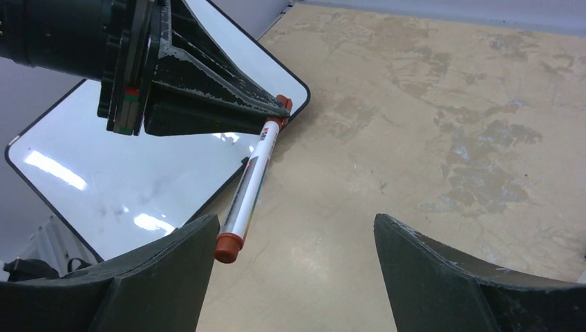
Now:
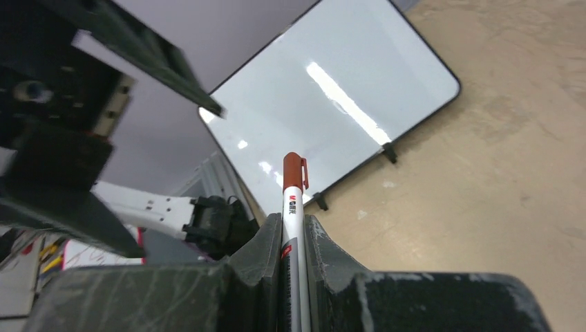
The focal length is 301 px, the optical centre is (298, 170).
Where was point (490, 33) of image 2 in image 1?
[331, 47]
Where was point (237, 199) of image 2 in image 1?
[81, 261]
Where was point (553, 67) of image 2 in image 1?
[383, 67]
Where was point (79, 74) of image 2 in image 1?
moved
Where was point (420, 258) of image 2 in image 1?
[296, 275]
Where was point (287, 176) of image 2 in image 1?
moved
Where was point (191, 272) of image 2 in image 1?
on the gripper
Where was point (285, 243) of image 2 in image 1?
moved
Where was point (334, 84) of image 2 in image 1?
hidden
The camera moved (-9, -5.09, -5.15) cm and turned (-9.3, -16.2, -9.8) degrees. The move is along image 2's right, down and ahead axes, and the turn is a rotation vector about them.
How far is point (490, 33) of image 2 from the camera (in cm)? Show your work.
Match in image 1: (331, 47)
Lens distortion: small
With the camera's turn undone = (331, 47) rotated by (9.3, 16.2, 9.8) degrees = (460, -12)
Disparity in y = -12 - 33 = -45 px
Pixels from centre = -12 - 170 = -182 px
Depth = (focal length · move down - pixels from centre · move ahead) / disparity = (301 · (-5.09) - (-182) · (-5.15)) / (-45) = (-1532.09 - 937.3) / (-45) = -2469.39 / (-45) = 54.9 cm
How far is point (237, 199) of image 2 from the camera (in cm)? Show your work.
Match in image 1: (81, 261)
Lens distortion: small
With the camera's turn undone = (81, 261) rotated by (9.3, 16.2, 9.8) degrees = (188, 176)
Disparity in x = 188 - 237 = -49 px
Pixels from centre = 188 - 298 = -110 px
Depth = (focal length · move right - pixels from centre · move ahead) / disparity = (301 · (-9) - (-110) · (-5.15)) / (-49) = (-2709 - 566.5) / (-49) = -3275.5 / (-49) = 66.8 cm
